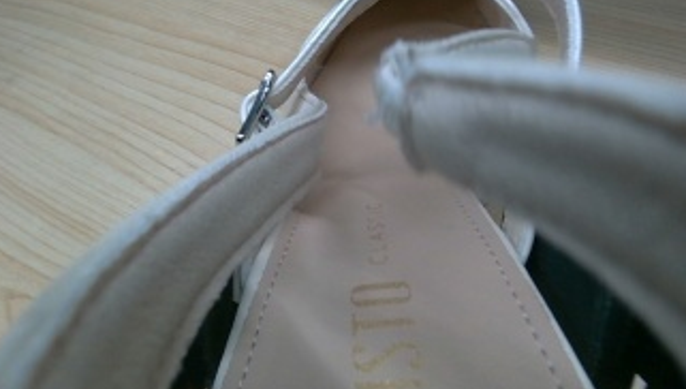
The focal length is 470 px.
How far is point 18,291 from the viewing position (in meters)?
0.15

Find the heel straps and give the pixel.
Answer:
(204, 214)

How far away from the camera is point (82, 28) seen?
0.25m

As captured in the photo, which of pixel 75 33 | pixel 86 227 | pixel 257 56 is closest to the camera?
pixel 86 227

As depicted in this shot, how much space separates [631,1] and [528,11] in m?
0.04

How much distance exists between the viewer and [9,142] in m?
0.20

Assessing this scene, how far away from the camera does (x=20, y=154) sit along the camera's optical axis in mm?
193

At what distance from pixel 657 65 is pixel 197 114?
0.577 ft

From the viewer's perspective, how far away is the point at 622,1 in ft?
0.63

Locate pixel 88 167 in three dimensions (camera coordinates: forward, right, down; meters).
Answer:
(0.182, -0.101, -0.011)

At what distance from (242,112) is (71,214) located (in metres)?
0.07

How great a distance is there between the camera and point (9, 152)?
19.5 centimetres

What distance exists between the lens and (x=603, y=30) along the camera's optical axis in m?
0.18

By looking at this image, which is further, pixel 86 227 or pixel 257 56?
pixel 257 56

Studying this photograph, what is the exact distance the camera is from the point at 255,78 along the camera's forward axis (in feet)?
0.65

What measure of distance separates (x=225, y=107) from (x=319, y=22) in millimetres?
63

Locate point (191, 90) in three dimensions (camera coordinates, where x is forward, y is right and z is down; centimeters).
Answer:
(20.0, -6.6, -4.5)

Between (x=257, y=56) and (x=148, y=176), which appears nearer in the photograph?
(x=148, y=176)
